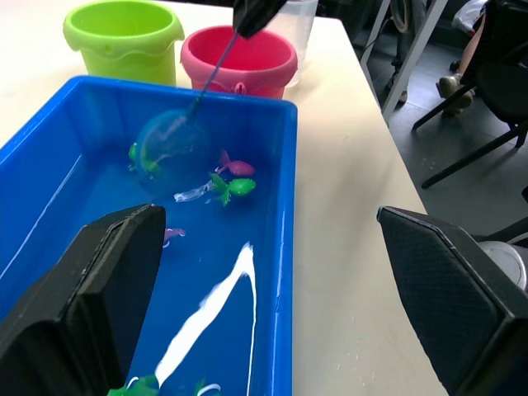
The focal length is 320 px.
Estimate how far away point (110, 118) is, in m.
0.27
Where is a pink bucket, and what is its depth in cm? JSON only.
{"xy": [259, 72], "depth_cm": 26.3}
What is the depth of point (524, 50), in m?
1.22
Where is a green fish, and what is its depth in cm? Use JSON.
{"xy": [241, 187], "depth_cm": 25.9}
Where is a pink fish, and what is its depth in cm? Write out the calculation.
Location: (239, 168)
Endpoints: (219, 161), (253, 171)
Apparent size = sqrt((253 - 219)^2 + (171 - 161)^2) = 35 px
Physical size ≈ 3.1 cm
Distance from the camera = focal length * physical size / apparent size = 320 * 3.1 / 35 = 28.3 cm
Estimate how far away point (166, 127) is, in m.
0.26
